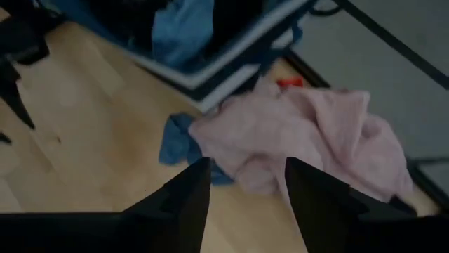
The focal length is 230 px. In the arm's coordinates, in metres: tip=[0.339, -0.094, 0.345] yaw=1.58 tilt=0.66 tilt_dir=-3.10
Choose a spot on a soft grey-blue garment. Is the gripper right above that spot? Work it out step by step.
Soft grey-blue garment: at (183, 25)
Spot straight below the gripper: (237, 189)
Gap right in the picture ~ -0.060 m
Gap up in the picture ~ 0.161 m
Picture right, in the arm's axes = (cos(yaw), sin(yaw)) = (cos(1.58), sin(1.58)) = (-0.009, 1.000)
Picture up, in the arm's axes = (-sin(yaw), cos(yaw)) = (-1.000, -0.009)
Move = gap right * picture right + gap up * picture up = -0.060 * (-0.009, 1.000) + 0.161 * (-1.000, -0.009) = (-0.160, -0.061) m
Goal = tip + move = (0.339, -0.094) + (-0.160, -0.061) = (0.179, -0.155) m
Length of the move = sqrt((-0.160)**2 + (-0.061)**2) = 0.171 m
Lined up (within 0.02 m)? 0.171 >= 0.02, so no
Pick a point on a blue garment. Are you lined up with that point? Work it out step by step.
Blue garment: at (179, 147)
Spot straight below the gripper: (237, 189)
Gap right in the picture ~ -0.110 m
Gap up in the picture ~ 0.076 m
Picture right, in the arm's axes = (cos(yaw), sin(yaw)) = (cos(1.58), sin(1.58)) = (-0.009, 1.000)
Picture up, in the arm's axes = (-sin(yaw), cos(yaw)) = (-1.000, -0.009)
Move = gap right * picture right + gap up * picture up = -0.110 * (-0.009, 1.000) + 0.076 * (-1.000, -0.009) = (-0.075, -0.111) m
Goal = tip + move = (0.339, -0.094) + (-0.075, -0.111) = (0.264, -0.205) m
Length of the move = sqrt((-0.075)**2 + (-0.111)**2) = 0.134 m
Lined up (within 0.02 m)? 0.134 >= 0.02, so no
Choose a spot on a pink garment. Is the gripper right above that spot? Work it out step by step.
Pink garment: at (273, 124)
Spot straight below the gripper: (237, 189)
Gap right in the picture ~ 0.060 m
Gap up in the picture ~ 0.101 m
Picture right, in the arm's axes = (cos(yaw), sin(yaw)) = (cos(1.58), sin(1.58)) = (-0.009, 1.000)
Picture up, in the arm's axes = (-sin(yaw), cos(yaw)) = (-1.000, -0.009)
Move = gap right * picture right + gap up * picture up = 0.060 * (-0.009, 1.000) + 0.101 * (-1.000, -0.009) = (-0.102, 0.059) m
Goal = tip + move = (0.339, -0.094) + (-0.102, 0.059) = (0.237, -0.035) m
Length of the move = sqrt((-0.102)**2 + 0.059**2) = 0.118 m
Lined up (within 0.02 m)? 0.118 >= 0.02, so no
